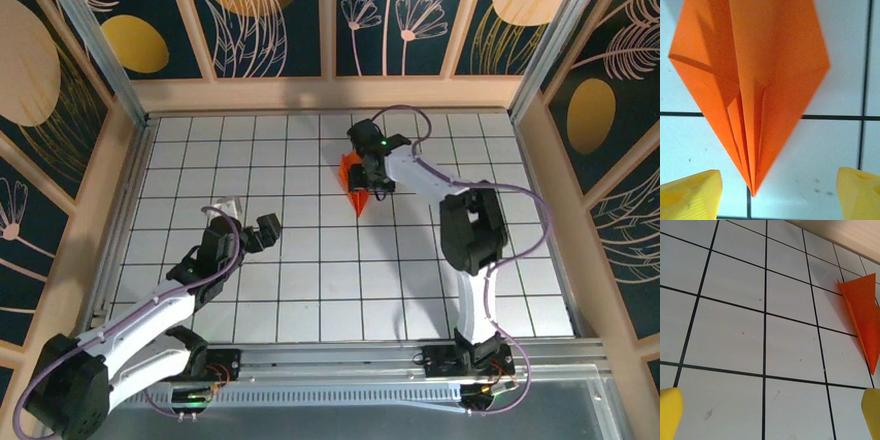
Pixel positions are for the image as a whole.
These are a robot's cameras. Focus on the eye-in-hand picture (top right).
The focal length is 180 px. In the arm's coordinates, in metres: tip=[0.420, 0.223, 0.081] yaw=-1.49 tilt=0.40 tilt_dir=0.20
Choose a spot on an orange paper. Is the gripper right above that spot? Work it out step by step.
Orange paper: pixel (751, 78)
Where the gripper would land: (780, 150)
Gap right in the picture ≈ -0.021 m
Gap up in the picture ≈ 0.058 m
Picture right, in the arm's axes = (cos(yaw), sin(yaw)) = (cos(-1.49), sin(-1.49)) = (0.081, -0.997)
Picture up, in the arm's axes = (-sin(yaw), cos(yaw)) = (0.997, 0.081)
Move = gap right × picture right + gap up × picture up = -0.021 × (0.081, -0.997) + 0.058 × (0.997, 0.081) = (0.056, 0.026) m
Goal = tip + move = (0.420, 0.223) + (0.056, 0.026) = (0.476, 0.249) m
Length of the move = √(0.056² + 0.026²) = 0.062 m
Lined up (within 0.02 m)? 0.062 ≥ 0.02, so no
